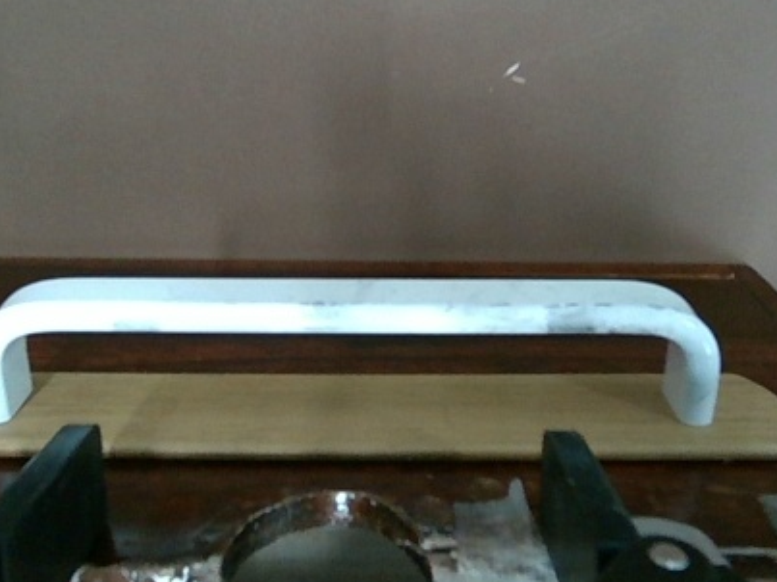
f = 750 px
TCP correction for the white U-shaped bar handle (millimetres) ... 57 to the left; 37 up
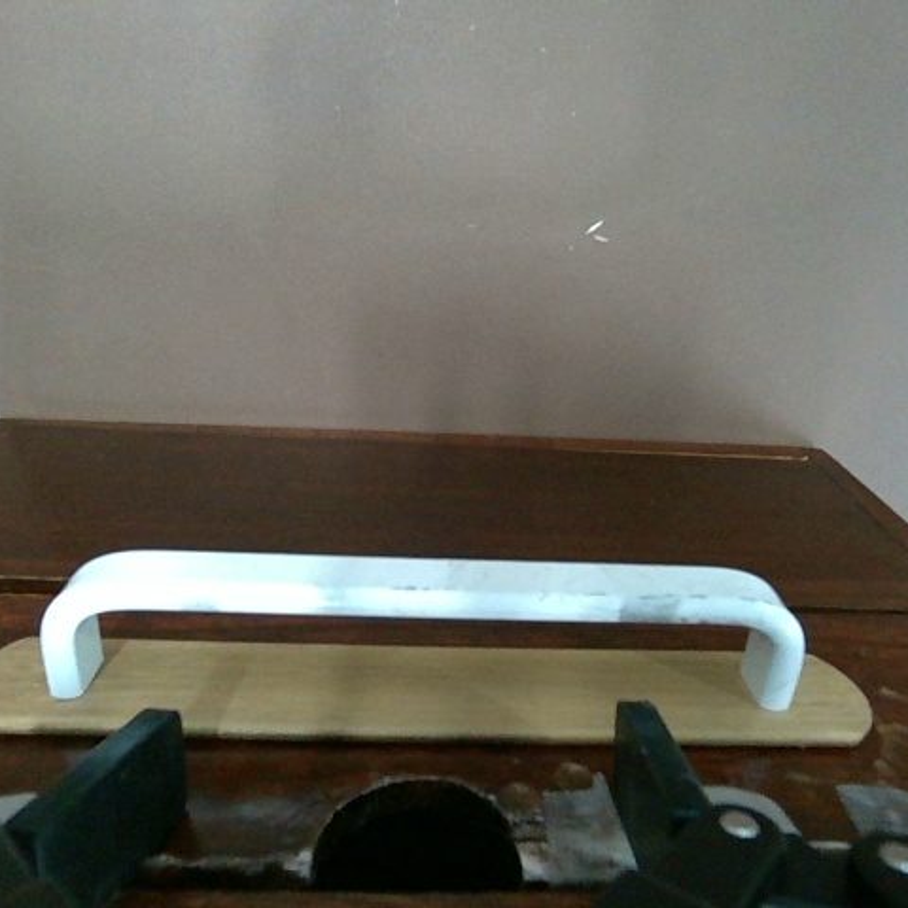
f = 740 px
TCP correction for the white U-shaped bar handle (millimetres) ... 56 to the left; 39 up
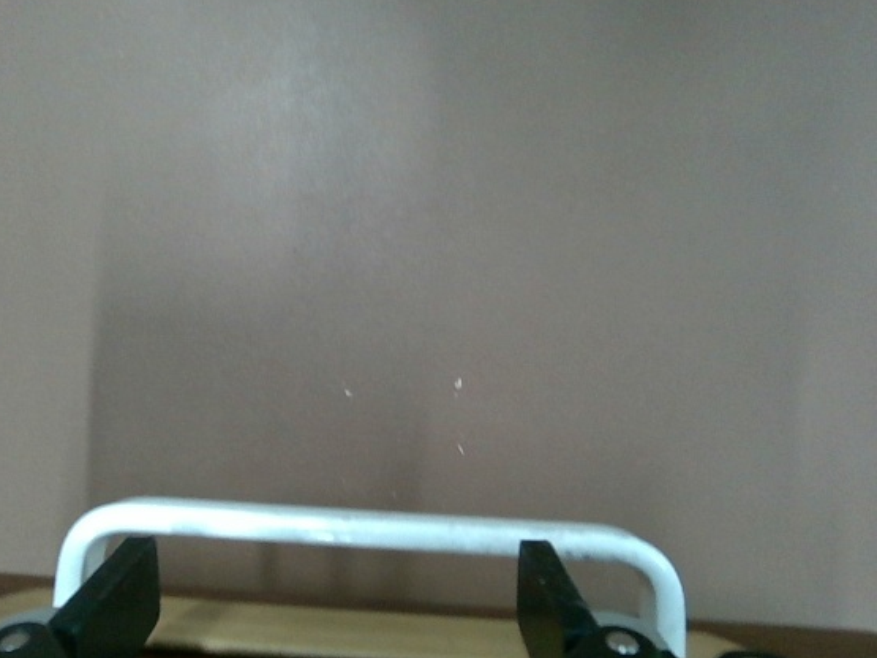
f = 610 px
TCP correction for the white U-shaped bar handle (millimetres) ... 71 to the left; 3 up
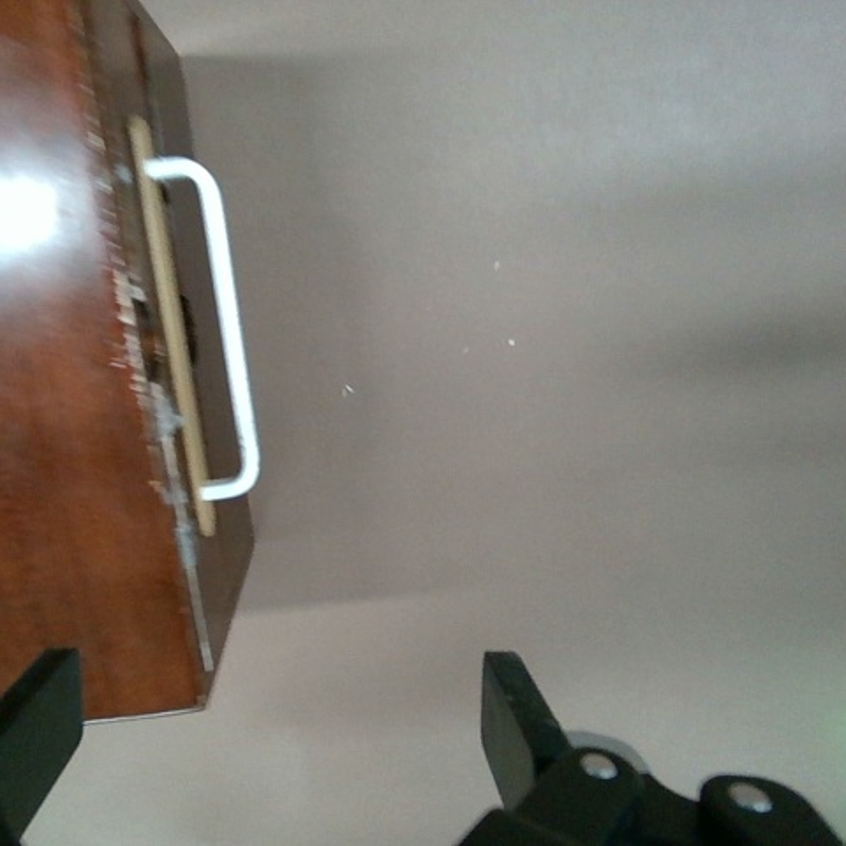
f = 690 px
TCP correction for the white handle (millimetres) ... 63 to the left; 170 up
